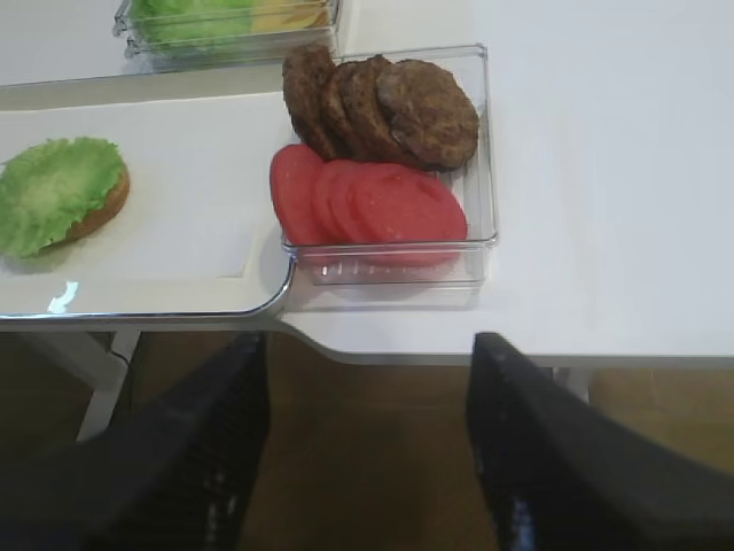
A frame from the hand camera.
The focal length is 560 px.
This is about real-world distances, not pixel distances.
the point at (x=118, y=75) distance from the point at (x=421, y=404):
34 inches
the point at (x=118, y=75) camera distance:
20 inches
measured depth of the point at (x=580, y=249):
15 inches
line length the point at (x=690, y=417) to the point at (x=580, y=249):
35 inches
the point at (x=688, y=364) z distance from camera:
13 inches
the point at (x=45, y=116) ↔ the point at (x=80, y=346) distance:
30 inches
estimated depth of the point at (x=421, y=404):
45 inches
the point at (x=690, y=417) camera range:
42 inches
